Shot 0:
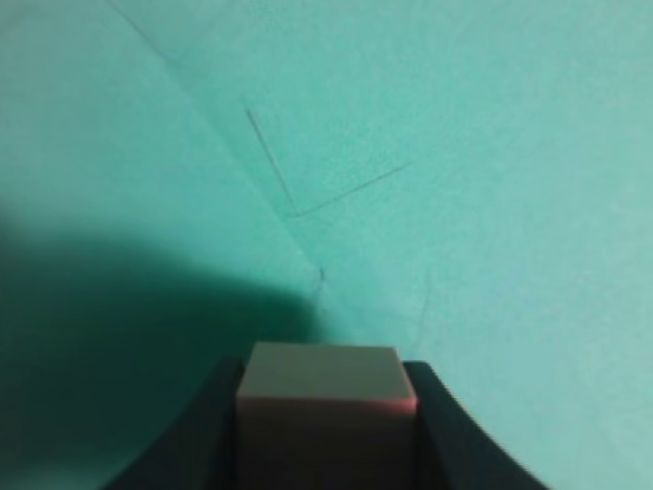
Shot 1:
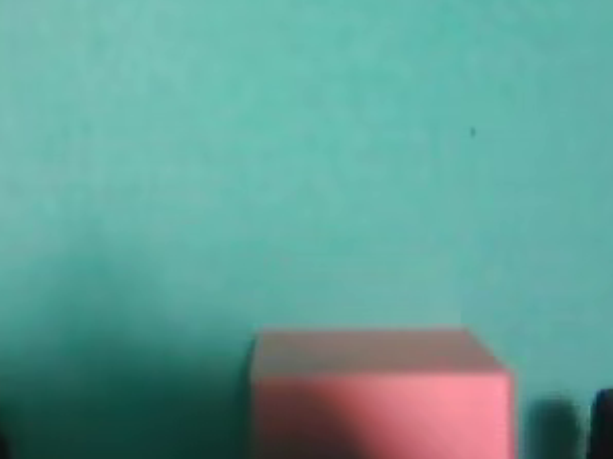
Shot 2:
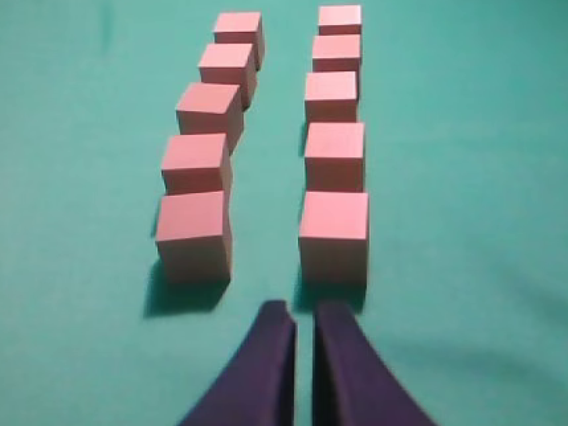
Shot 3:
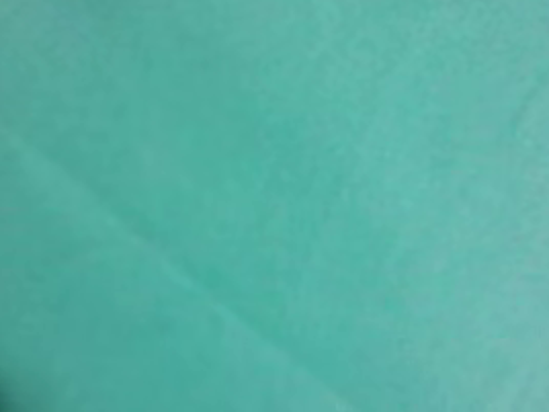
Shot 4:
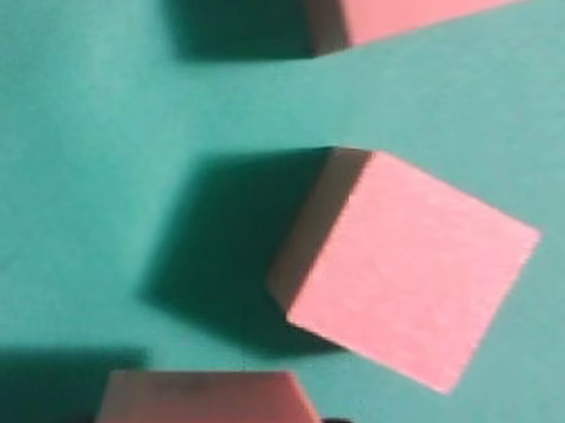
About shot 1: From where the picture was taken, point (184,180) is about 14.0cm away.
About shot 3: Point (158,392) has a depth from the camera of 20.2cm.
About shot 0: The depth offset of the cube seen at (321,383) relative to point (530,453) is -6.4cm.
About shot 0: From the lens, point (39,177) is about 14.2cm away.
